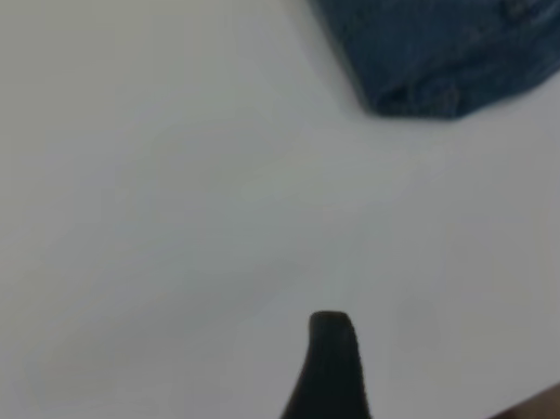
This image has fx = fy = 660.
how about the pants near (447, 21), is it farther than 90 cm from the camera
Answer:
No
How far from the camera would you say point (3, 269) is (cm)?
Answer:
48.0
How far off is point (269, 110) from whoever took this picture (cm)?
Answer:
53.8
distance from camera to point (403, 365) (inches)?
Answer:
17.7
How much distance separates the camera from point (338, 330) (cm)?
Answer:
11.7
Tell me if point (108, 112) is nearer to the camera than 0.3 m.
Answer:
No
